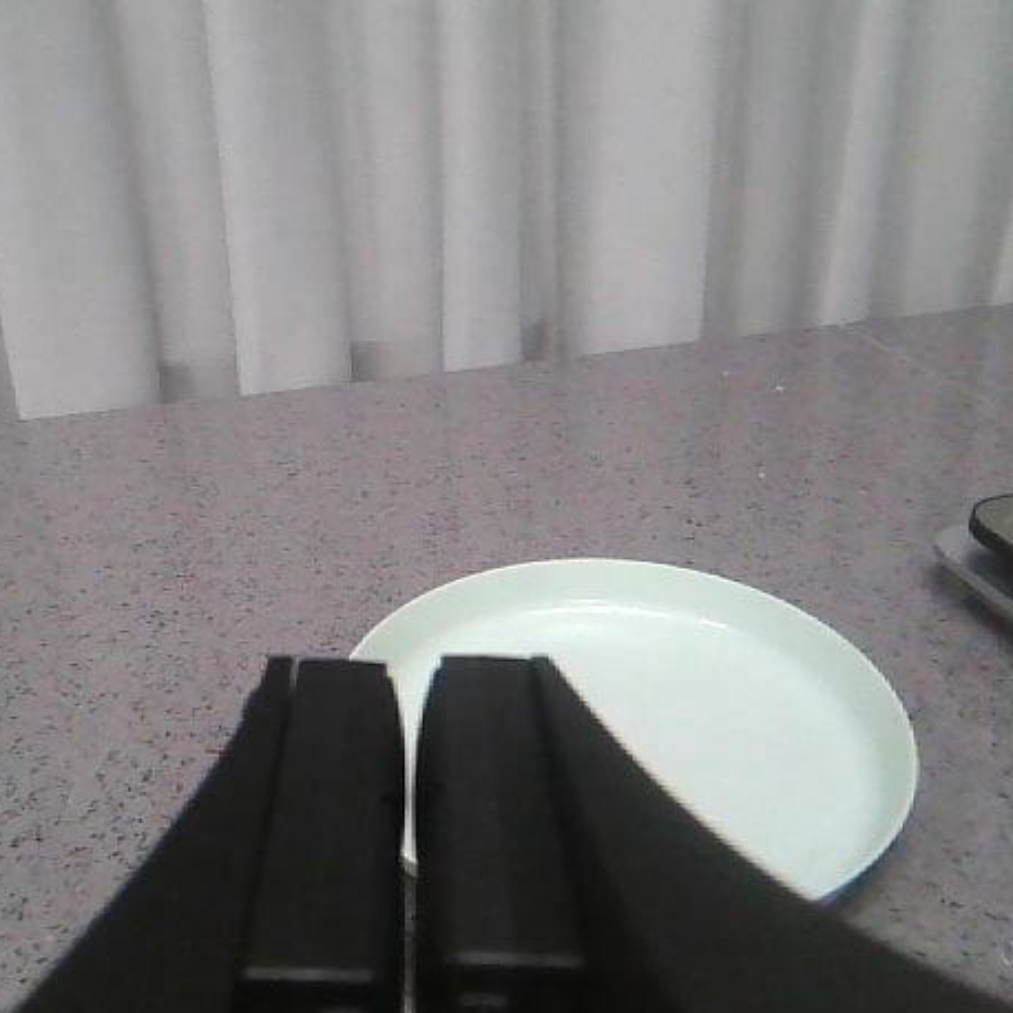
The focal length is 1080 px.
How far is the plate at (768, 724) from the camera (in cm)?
36.3
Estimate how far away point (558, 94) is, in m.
0.69
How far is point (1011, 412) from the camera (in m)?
0.61
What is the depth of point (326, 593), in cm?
47.2
